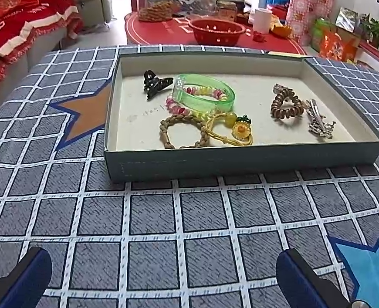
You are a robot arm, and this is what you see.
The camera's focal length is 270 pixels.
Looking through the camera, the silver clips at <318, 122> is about 0.29 metres away.
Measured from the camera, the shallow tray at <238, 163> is 0.22 metres away.
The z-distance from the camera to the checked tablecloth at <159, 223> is 0.19 metres.
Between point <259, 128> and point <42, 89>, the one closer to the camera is point <259, 128>.
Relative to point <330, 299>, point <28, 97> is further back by 0.26 metres.
